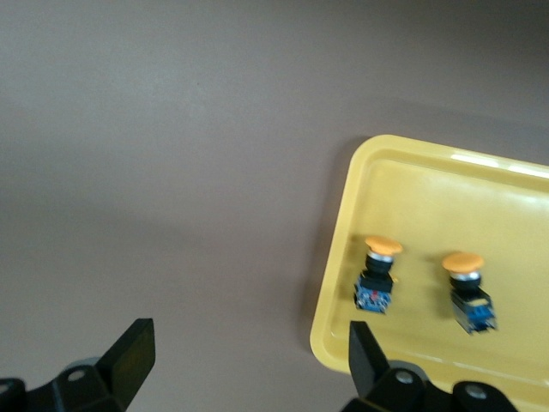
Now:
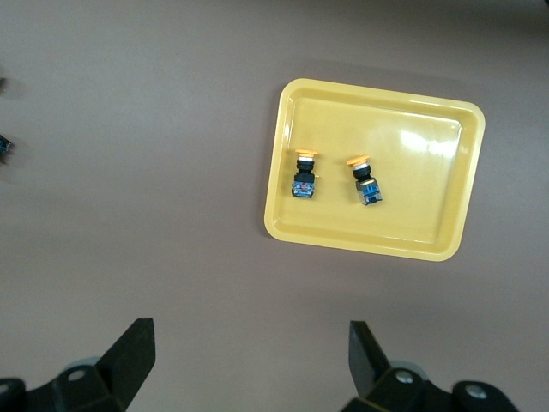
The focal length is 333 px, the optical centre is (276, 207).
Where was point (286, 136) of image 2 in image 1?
[353, 215]
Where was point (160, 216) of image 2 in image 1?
[162, 309]
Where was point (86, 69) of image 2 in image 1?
[72, 98]
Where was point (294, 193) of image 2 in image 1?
[359, 303]
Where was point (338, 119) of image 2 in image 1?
[435, 195]
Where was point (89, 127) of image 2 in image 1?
[73, 179]
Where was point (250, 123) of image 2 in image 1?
[299, 191]
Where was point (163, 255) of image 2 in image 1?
[163, 361]
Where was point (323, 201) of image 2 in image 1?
[400, 313]
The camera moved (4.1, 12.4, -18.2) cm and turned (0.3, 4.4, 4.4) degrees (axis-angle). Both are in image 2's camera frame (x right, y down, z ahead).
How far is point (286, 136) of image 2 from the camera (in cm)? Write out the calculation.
In image 1: (353, 215)
Lens distortion: small
With the camera's turn undone = (353, 215) rotated by (-0.3, -4.4, -4.4) degrees = (327, 212)
Shift in y = 212 - 136 = 76 px
Pixels from centre = 212 - 207 = 5 px
Depth = (focal length * move down - pixels from centre * move ahead) / shift = (333 * 12.4 - 5 * (-18.2)) / 76 = (4129.2 - (-91)) / 76 = 4220.2 / 76 = 55.5 cm
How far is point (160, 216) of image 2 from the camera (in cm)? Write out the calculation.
In image 1: (162, 309)
Lens distortion: small
With the camera's turn undone = (162, 309) rotated by (-0.3, -4.4, -4.4) degrees = (141, 324)
Shift in y = 324 - 216 = 108 px
Pixels from centre = 324 - 207 = 117 px
Depth = (focal length * move down - pixels from centre * move ahead) / shift = (333 * 12.4 - 117 * (-18.2)) / 108 = (4129.2 - (-2129.4)) / 108 = 6258.6 / 108 = 58.0 cm
